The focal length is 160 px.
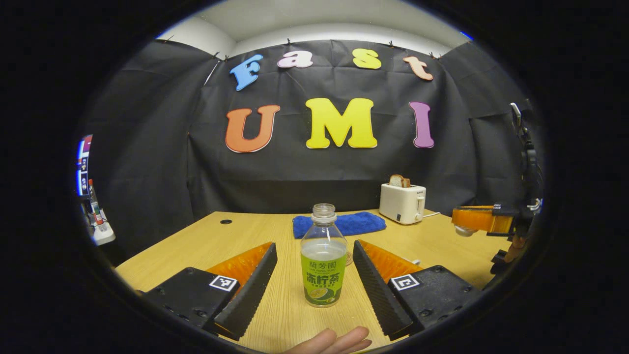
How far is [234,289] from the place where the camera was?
0.060 meters

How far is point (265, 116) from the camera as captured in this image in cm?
69.4

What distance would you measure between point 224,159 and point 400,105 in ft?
3.212

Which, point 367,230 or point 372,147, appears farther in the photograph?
point 372,147

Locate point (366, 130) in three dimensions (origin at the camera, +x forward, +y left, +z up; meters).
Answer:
(0.685, -0.247, 0.270)

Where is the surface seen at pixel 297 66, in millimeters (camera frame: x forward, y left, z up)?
(684, 98, 754)

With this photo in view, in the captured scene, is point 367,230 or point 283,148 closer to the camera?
point 367,230

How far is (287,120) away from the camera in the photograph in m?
0.692

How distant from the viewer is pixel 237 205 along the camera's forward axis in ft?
2.343

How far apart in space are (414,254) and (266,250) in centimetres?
35.6

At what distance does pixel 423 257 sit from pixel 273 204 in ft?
2.093

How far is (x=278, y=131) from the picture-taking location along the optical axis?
692mm

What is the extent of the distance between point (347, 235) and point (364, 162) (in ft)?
1.260

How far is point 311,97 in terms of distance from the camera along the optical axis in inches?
26.89

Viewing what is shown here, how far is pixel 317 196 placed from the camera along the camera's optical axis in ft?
2.302

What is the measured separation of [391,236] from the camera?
41.2 centimetres

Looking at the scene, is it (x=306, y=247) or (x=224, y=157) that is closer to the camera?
(x=306, y=247)

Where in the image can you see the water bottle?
(322,256)

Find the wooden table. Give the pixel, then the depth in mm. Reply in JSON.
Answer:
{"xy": [432, 241], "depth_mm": 330}
